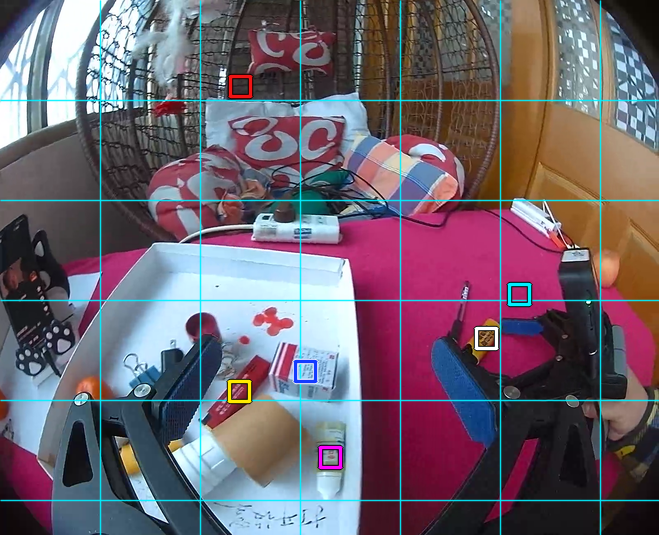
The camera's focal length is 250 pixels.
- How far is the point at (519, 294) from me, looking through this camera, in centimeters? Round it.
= 30
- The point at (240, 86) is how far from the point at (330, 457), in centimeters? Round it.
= 104
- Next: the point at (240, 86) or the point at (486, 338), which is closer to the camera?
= point at (486, 338)
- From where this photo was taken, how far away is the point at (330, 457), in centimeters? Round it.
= 14
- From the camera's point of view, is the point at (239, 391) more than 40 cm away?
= no
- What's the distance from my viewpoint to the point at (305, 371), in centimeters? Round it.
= 18
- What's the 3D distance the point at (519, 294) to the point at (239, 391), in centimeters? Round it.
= 39
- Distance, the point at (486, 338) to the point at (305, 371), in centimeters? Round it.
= 20
